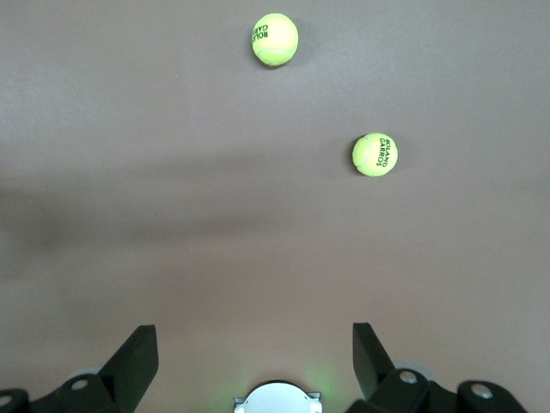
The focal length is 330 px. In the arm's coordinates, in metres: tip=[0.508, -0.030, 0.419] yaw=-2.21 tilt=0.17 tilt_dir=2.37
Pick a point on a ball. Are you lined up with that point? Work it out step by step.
Ball: at (276, 32)
Spot straight below the gripper: (273, 173)
Offset right in the picture ≈ 0.008 m
Offset up in the picture ≈ 0.208 m
Picture right, in the arm's axes = (cos(yaw), sin(yaw)) = (cos(-2.21), sin(-2.21)) = (-0.597, -0.803)
Picture up, in the arm's axes = (-sin(yaw), cos(yaw)) = (0.803, -0.597)
Move = offset right × picture right + offset up × picture up = 0.008 × (-0.597, -0.803) + 0.208 × (0.803, -0.597) = (0.162, -0.131) m
Goal = tip + move = (0.508, -0.030) + (0.162, -0.131) = (0.670, -0.161) m
Length of the move = √(0.162² + (-0.131)²) = 0.208 m
Lined up (within 0.02 m)? 0.208 ≥ 0.02, so no
